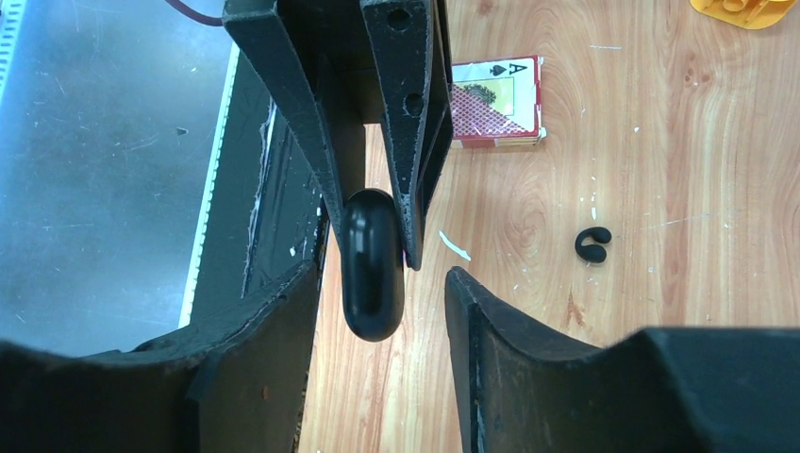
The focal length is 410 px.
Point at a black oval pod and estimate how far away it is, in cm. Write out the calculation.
Position in the image: (374, 288)
Opposite edges: (368, 189), (376, 340)
Size in pixels = √((376 - 368)² + (340 - 189)²) = 151 px
Actual size ≈ 6.4 cm
Depth = focal length × actual size / size in pixels = 410 × 6.4 / 151 = 17.4 cm
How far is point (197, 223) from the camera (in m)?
0.393
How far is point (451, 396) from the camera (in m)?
0.307
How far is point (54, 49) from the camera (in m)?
0.492
